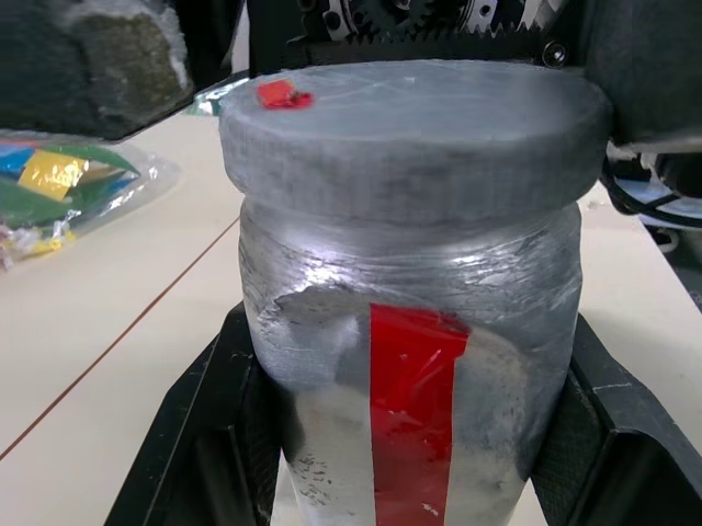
depth excess of point (68, 247) over point (314, 381): 31.3 cm
estimated depth of point (648, 320): 28.0 cm
point (349, 335) range from camera: 5.6 cm
farther target (point (344, 36), point (315, 369)): point (344, 36)
point (56, 169) depth: 34.8 cm
distance point (68, 247) to point (344, 36): 37.6 cm
